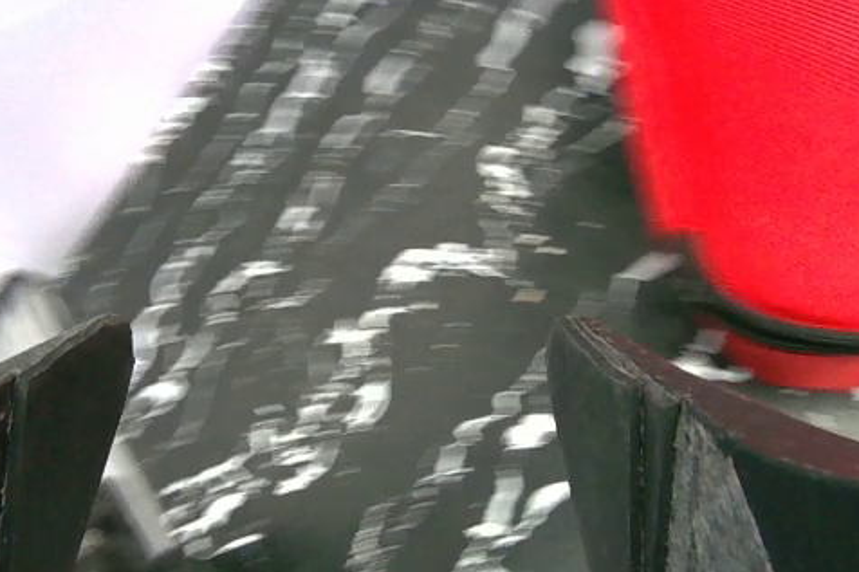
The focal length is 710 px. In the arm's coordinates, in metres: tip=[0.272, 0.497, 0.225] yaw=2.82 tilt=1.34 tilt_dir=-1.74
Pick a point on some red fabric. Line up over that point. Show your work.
Red fabric: at (782, 11)
Going straight down, the gripper lands at: (599, 442)
Error right in the picture: about 0.101 m
Error up in the picture: about 0.109 m
Picture right, in the arm's axes = (cos(yaw), sin(yaw)) = (cos(2.82), sin(2.82)) = (-0.949, 0.316)
Picture up, in the arm's axes = (-sin(yaw), cos(yaw)) = (-0.316, -0.949)
Move = error right * picture right + error up * picture up = 0.101 * (-0.949, 0.316) + 0.109 * (-0.316, -0.949) = (-0.130, -0.072) m
Goal = tip + move = (0.272, 0.497) + (-0.130, -0.072) = (0.142, 0.425) m
Distance to move = sqrt((-0.130)^2 + (-0.072)^2) = 0.149 m
Lined up to begin with (within 0.02 m)? 0.149 >= 0.02, so no
